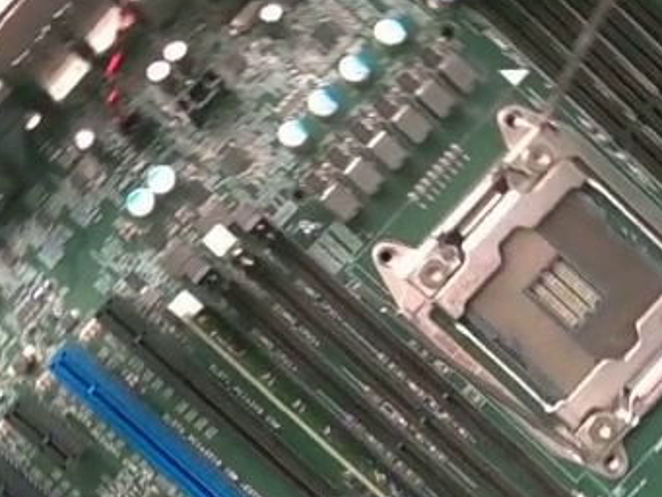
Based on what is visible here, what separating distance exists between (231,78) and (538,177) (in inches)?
3.82

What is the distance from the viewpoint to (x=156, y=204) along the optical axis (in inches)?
9.12

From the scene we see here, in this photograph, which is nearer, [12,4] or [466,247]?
[12,4]

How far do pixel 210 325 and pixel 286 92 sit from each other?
7.4cm

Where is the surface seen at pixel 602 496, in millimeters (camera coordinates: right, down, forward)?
(84, 77, 235)

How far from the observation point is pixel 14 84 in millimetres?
217

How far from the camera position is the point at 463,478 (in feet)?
0.764

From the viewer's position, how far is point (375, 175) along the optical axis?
0.226 meters

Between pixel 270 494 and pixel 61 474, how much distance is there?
0.065m

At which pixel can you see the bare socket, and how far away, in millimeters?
[565, 286], 232 millimeters

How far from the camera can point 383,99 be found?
0.760 feet

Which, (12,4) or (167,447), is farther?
(167,447)

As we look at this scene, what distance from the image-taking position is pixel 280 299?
23.0cm

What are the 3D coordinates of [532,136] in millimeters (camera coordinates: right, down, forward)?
(60, -33, 228)

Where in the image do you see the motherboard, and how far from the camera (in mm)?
(292, 45), 233 mm

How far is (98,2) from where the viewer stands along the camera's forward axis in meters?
0.216

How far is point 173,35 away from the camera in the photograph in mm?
231

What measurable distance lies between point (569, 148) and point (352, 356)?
0.091 metres
